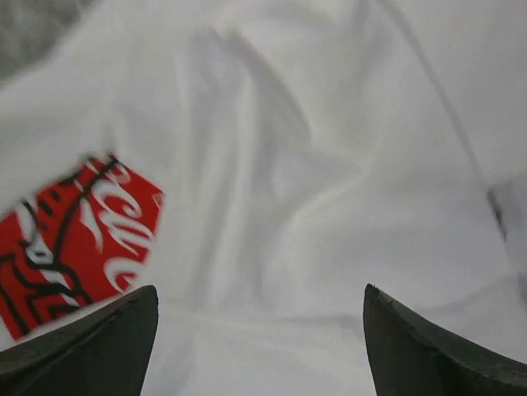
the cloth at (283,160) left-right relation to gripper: right
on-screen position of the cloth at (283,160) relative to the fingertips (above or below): above
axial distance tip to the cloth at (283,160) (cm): 11.2
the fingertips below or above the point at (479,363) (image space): above
